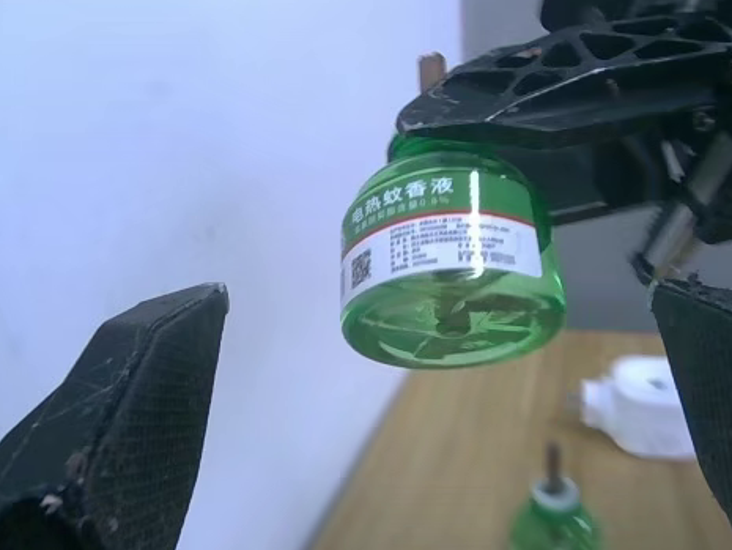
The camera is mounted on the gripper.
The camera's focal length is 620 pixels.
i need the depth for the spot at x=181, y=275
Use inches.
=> 10 in.
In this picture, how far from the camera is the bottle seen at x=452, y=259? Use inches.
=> 4 in.
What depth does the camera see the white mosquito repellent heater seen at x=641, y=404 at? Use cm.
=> 38 cm.
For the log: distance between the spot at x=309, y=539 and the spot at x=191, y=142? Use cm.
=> 23 cm.
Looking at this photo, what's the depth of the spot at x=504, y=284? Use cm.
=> 10 cm.
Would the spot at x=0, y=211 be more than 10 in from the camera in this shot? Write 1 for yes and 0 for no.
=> 0
